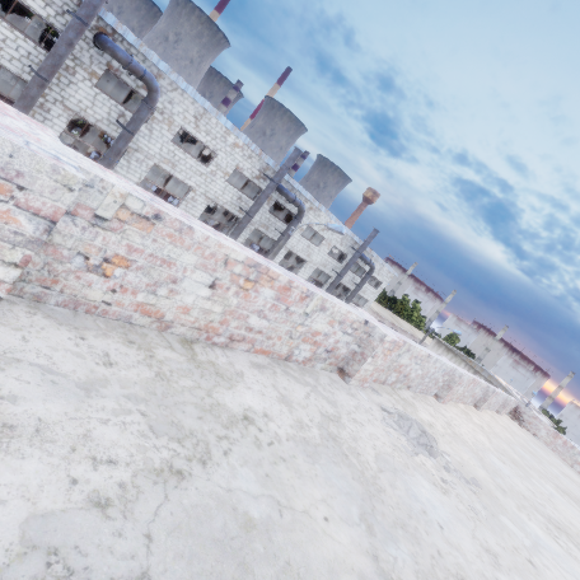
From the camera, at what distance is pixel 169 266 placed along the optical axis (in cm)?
274

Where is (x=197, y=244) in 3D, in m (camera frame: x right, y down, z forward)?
(-0.61, -0.31, 2.77)

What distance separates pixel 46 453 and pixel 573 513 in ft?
32.5

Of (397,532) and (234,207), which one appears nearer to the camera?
(397,532)

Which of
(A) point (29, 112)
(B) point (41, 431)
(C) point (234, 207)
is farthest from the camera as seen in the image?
(C) point (234, 207)

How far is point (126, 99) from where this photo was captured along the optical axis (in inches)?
1445

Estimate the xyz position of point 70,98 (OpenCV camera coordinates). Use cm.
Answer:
(-993, -874, 1859)

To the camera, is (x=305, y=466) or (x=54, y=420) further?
(x=305, y=466)

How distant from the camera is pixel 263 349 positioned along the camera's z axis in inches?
156

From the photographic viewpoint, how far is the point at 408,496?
3466mm

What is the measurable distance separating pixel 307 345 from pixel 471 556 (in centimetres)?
226

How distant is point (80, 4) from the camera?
16771 mm

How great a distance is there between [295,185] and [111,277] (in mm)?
27711

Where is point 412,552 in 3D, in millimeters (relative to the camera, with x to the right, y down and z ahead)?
(816, 1720, 2741)

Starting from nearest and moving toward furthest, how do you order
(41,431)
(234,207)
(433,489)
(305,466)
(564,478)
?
(41,431) < (305,466) < (433,489) < (564,478) < (234,207)

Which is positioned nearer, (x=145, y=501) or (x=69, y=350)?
(x=145, y=501)

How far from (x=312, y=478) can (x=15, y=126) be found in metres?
2.55

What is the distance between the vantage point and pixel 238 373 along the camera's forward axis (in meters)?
3.31

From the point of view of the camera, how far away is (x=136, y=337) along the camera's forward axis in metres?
2.75

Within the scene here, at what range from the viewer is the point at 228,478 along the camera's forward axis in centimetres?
216

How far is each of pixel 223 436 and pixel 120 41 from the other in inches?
838

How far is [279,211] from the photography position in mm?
35596

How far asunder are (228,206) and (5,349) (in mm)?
26082
